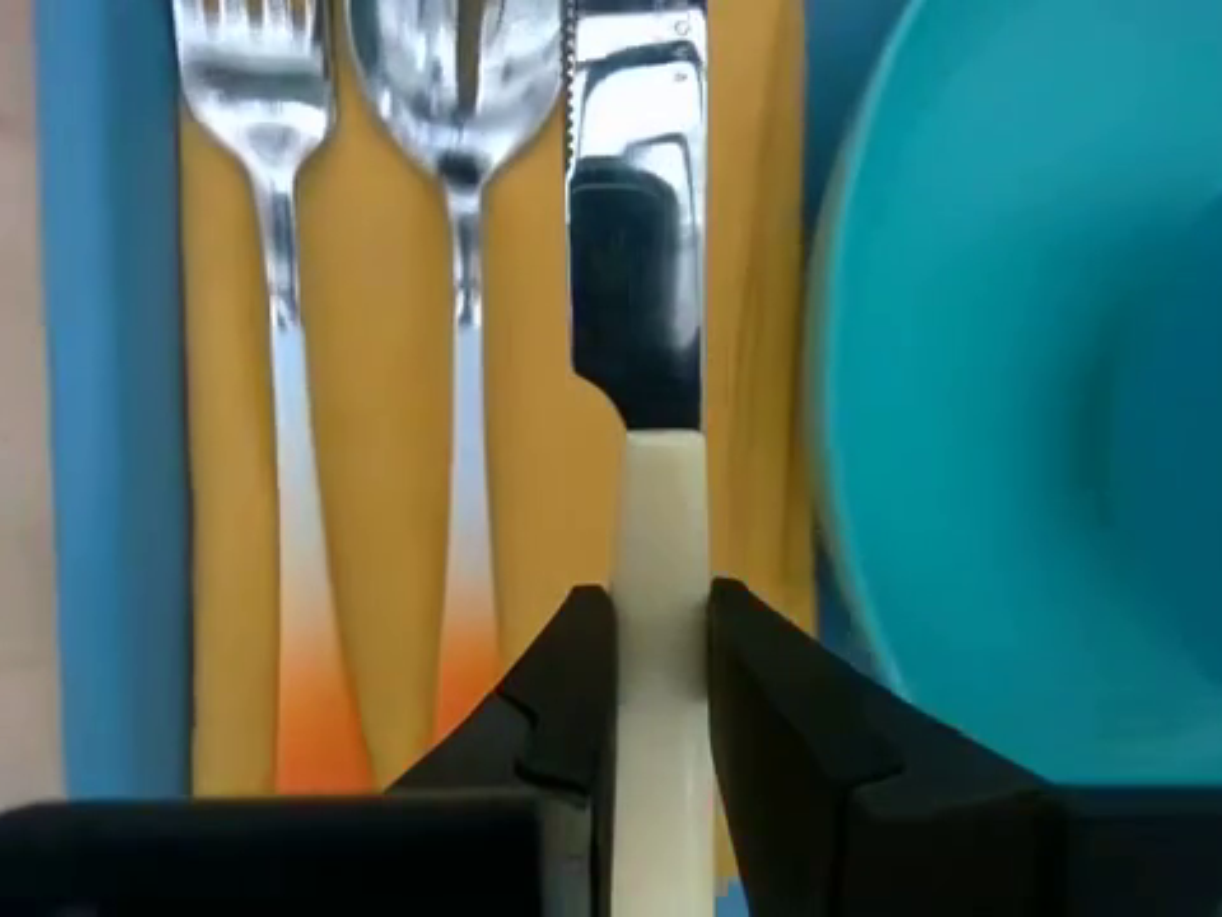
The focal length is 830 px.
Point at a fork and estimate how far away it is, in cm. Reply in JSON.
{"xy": [250, 52], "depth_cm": 13.3}
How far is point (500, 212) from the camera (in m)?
0.147
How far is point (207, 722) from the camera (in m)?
0.135
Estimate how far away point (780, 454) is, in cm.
17.3
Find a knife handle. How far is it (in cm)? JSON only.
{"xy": [663, 571], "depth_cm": 10.0}
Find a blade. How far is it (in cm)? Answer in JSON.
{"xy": [635, 39], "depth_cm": 9.4}
